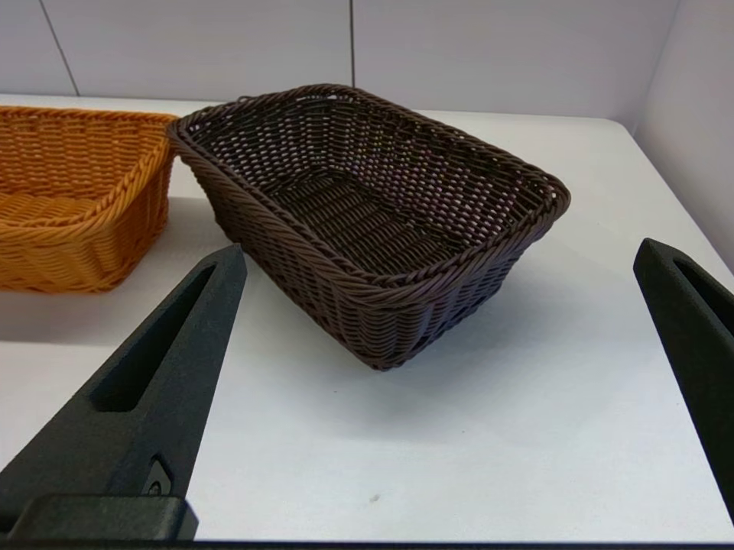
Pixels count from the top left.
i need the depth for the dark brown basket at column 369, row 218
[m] 0.450 metres.
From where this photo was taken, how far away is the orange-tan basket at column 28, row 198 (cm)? 49.8 centimetres.
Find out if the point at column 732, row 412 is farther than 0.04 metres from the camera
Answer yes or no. Yes.
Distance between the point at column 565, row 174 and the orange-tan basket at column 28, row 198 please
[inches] 21.7 inches.
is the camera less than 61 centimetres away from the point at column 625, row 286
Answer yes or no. Yes.
